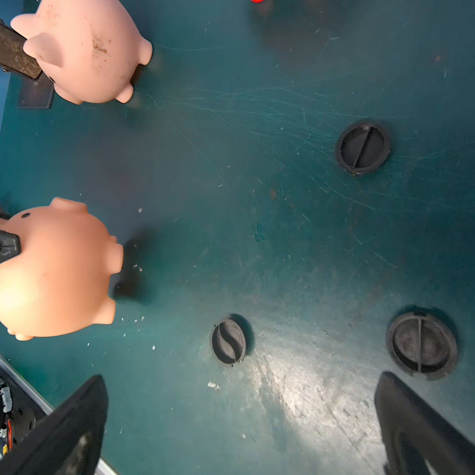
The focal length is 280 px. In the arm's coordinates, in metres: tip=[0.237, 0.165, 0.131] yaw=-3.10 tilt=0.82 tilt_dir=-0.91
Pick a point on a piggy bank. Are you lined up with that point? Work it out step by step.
Piggy bank: pixel (49, 287)
Spot straight below the gripper: (329, 339)
Offset right in the picture ≈ -0.206 m
Offset up in the picture ≈ 0.033 m
Picture right, in the arm's axes = (cos(yaw), sin(yaw)) = (cos(-3.10), sin(-3.10)) = (-0.999, -0.042)
Picture up, in the arm's axes = (-sin(yaw), cos(yaw)) = (0.042, -0.999)
Move = offset right · picture right + offset up · picture up = -0.206 · (-0.999, -0.042) + 0.033 · (0.042, -0.999) = (0.207, -0.024) m
New position = tip + move = (0.237, 0.165) + (0.207, -0.024) = (0.444, 0.141) m
Length of the move = √(0.207² + (-0.024)²) = 0.208 m
Lined up (within 0.02 m)? 0.208 ≥ 0.02, so no
